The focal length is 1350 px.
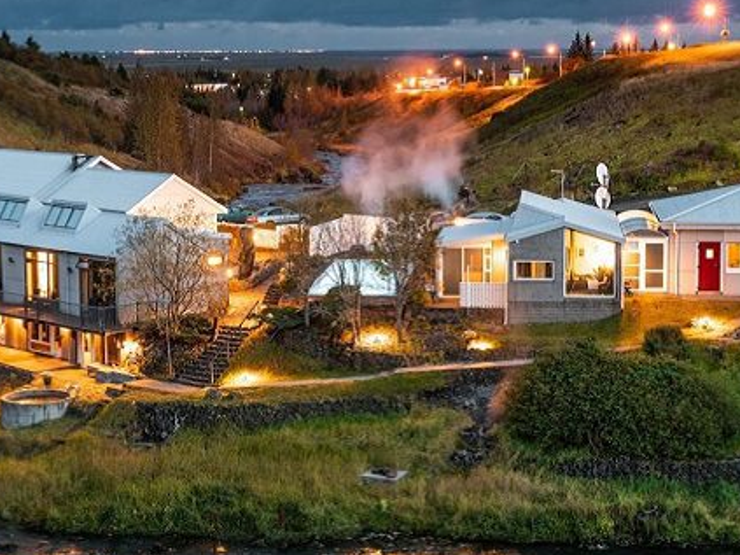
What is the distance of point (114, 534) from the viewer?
3143cm

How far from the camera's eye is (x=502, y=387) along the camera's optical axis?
3633cm

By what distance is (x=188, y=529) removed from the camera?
1241 inches

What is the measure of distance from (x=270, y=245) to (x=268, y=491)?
22648 mm

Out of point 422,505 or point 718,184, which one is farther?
point 718,184

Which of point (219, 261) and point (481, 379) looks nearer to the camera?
point (481, 379)

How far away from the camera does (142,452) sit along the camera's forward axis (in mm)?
34557

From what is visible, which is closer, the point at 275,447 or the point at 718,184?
the point at 275,447

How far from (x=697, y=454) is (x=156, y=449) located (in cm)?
1356

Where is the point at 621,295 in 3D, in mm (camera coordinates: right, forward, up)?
(7778, 41517, -540)

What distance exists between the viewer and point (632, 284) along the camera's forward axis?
144 feet

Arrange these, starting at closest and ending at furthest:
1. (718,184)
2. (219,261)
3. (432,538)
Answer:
(432,538), (219,261), (718,184)

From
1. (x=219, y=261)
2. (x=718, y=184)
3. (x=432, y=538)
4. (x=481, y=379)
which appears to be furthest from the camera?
(x=718, y=184)

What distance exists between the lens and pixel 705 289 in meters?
43.4

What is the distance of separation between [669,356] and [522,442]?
502 cm

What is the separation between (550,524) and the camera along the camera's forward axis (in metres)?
30.8

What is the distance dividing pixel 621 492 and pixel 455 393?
664cm

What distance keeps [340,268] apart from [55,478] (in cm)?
1159

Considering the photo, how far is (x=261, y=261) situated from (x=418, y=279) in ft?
39.7

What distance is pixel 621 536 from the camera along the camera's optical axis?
3051 cm

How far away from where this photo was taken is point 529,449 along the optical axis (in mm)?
33413

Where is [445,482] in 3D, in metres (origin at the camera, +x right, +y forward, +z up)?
(1.79, 32.12, -4.86)

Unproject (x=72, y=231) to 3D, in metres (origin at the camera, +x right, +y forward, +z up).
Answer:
(-9.88, 44.94, 1.51)
